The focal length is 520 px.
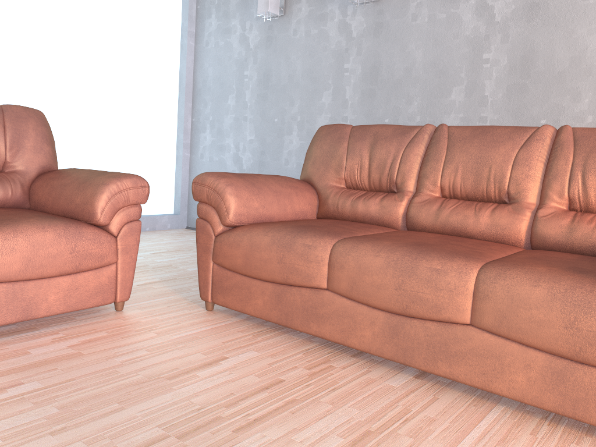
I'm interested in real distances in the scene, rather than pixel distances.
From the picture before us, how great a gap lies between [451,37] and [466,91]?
0.38 metres

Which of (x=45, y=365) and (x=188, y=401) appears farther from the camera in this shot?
(x=45, y=365)

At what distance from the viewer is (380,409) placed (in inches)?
61.8

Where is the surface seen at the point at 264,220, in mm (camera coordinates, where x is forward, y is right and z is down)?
(2450, -159, -12)

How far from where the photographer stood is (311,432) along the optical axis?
55.5 inches

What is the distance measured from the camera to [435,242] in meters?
1.98

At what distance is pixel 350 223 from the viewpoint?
7.97ft

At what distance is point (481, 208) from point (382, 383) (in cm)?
92

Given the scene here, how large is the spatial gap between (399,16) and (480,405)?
112 inches

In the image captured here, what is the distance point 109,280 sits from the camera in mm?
2254

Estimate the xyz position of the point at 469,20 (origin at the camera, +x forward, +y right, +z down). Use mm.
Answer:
(3321, 1107, -1305)

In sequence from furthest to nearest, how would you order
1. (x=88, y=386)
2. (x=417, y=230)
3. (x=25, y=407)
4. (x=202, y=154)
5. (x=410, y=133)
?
(x=202, y=154) > (x=410, y=133) > (x=417, y=230) > (x=88, y=386) > (x=25, y=407)

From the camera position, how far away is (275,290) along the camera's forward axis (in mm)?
2146

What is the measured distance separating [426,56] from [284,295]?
2.21 meters

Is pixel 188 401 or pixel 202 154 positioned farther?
pixel 202 154

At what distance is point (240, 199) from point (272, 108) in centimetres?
223

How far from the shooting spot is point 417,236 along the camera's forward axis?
2121 millimetres

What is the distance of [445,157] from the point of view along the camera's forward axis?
241 centimetres

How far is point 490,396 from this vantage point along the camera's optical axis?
5.64ft

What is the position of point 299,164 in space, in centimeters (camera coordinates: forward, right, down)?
(423, 1, -48)

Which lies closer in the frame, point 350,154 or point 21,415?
point 21,415

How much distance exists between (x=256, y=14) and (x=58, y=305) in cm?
323

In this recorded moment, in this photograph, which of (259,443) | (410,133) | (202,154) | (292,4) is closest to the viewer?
(259,443)
